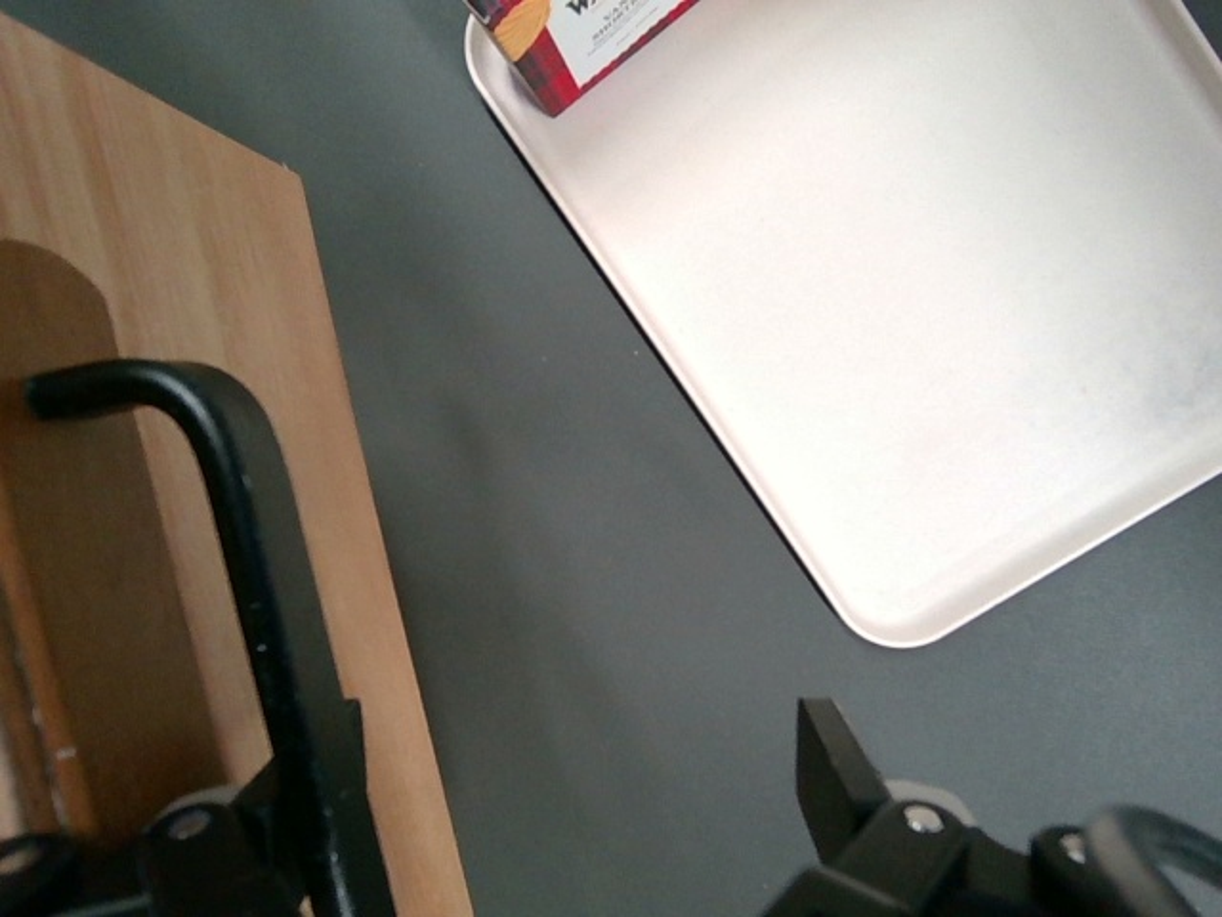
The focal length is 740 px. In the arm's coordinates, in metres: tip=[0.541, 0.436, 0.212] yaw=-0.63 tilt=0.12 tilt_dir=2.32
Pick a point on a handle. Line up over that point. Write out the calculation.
Handle: pixel (247, 533)
Spot straight below the gripper: (654, 515)
Gap right in the picture: about -0.041 m
Gap up in the picture: about 0.048 m, after correcting for the viewing angle (in raw pixels, the point is below the landing spot)
Picture right, in the arm's axes = (cos(yaw), sin(yaw)) = (cos(-0.63), sin(-0.63)) = (0.808, -0.589)
Picture up, in the arm's axes = (-sin(yaw), cos(yaw)) = (0.589, 0.808)
Move = gap right * picture right + gap up * picture up = -0.041 * (0.808, -0.589) + 0.048 * (0.589, 0.808) = (-0.005, 0.063) m
Goal = tip + move = (0.541, 0.436) + (-0.005, 0.063) = (0.536, 0.499) m
Distance to move = sqrt((-0.005)^2 + 0.063^2) = 0.063 m
Lined up already (within 0.02 m)? 0.063 >= 0.02, so no
